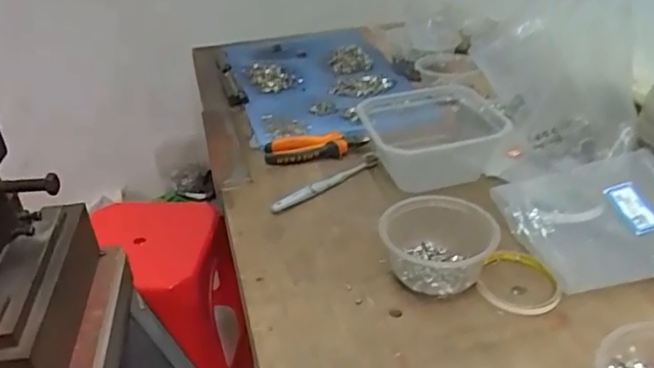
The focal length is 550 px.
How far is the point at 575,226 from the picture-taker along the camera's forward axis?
1.977 feet

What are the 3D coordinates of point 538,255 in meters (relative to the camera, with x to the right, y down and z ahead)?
(0.220, 0.075, 0.574)

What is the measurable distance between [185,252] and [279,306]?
58.2cm

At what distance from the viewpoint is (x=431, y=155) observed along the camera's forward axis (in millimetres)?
675

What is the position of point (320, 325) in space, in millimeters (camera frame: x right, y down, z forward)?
(-6, 133, 522)

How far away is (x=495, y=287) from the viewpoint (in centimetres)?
54.6

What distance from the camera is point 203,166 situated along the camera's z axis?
1.588 meters

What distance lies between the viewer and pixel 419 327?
1.698 ft

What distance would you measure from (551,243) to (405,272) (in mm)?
161

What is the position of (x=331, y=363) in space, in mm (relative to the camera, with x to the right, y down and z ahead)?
(4, 156, 482)

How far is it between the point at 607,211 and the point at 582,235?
0.160 ft

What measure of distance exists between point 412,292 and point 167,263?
65.8 centimetres

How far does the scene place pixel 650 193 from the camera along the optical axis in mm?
624

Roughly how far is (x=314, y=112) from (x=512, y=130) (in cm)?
33.6

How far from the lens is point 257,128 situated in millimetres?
866

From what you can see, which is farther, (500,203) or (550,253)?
(500,203)

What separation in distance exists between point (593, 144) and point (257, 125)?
1.623ft

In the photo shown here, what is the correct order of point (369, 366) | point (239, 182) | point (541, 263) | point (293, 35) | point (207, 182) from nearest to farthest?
point (369, 366) < point (541, 263) < point (239, 182) < point (293, 35) < point (207, 182)

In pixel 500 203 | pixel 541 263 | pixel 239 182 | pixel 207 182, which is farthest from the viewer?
pixel 207 182

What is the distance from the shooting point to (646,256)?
0.566 m

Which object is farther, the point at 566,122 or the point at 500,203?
the point at 566,122

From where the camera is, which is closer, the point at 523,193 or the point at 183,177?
the point at 523,193

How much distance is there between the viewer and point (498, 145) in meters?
0.692
